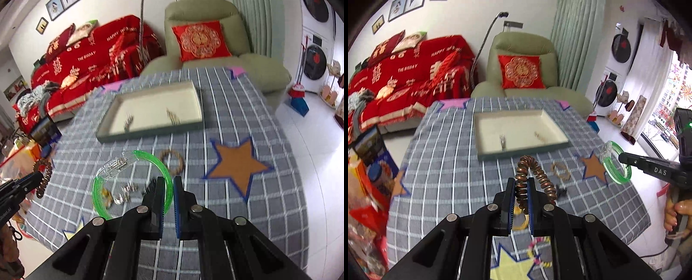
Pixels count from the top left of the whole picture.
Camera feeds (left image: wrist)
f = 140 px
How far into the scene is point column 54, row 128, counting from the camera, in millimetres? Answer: 606mm
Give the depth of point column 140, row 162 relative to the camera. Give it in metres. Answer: 0.31m
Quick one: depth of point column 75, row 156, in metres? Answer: 0.36m
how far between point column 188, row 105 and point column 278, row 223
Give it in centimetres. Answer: 37cm
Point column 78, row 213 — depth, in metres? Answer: 0.24m
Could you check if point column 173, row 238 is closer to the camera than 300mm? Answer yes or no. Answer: yes
